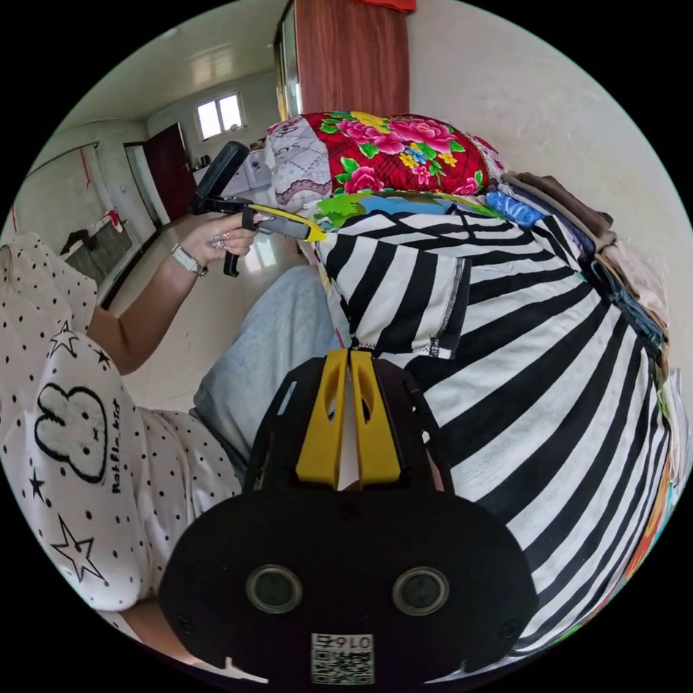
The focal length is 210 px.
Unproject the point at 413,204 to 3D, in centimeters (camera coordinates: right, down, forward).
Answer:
(21.0, -45.1, 54.4)

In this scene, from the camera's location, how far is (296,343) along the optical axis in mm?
429

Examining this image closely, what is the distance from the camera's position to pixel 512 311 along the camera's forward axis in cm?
24.7

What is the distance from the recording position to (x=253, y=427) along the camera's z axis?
13.98 inches

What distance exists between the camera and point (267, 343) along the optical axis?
404 millimetres

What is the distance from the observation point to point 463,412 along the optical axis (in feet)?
0.585

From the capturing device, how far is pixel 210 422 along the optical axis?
1.159 ft

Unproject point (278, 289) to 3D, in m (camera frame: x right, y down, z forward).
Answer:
(-0.155, -0.130, 0.447)

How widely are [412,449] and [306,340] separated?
15.50 inches

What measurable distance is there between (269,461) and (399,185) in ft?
2.799

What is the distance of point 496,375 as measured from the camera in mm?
193

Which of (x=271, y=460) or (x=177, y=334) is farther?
(x=177, y=334)

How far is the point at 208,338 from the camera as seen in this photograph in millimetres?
1188

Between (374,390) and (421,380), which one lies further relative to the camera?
(421,380)

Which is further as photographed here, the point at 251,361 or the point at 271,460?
the point at 251,361

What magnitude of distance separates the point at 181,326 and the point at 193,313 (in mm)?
131

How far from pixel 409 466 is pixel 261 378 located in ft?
1.245

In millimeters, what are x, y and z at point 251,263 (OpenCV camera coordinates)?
(-825, -728, 1612)

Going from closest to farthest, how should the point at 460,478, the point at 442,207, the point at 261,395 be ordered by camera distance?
the point at 460,478 < the point at 261,395 < the point at 442,207

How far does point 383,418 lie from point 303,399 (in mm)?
34

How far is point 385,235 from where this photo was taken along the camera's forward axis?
39.6cm

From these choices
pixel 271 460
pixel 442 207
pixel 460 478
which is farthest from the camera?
pixel 442 207

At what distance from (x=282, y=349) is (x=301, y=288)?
0.141 m
